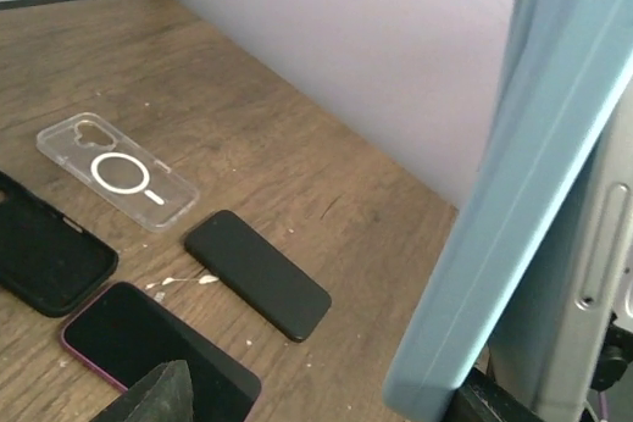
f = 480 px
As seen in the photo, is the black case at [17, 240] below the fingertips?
no
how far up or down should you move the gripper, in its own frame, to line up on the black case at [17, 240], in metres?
down: 0.103 m
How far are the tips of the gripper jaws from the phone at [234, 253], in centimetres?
roughly 37.3 cm
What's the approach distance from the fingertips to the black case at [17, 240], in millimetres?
roughly 258 mm
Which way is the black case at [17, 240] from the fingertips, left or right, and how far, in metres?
left: 0.230 m
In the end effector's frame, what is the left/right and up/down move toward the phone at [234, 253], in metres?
left: 0.072 m and down: 0.155 m
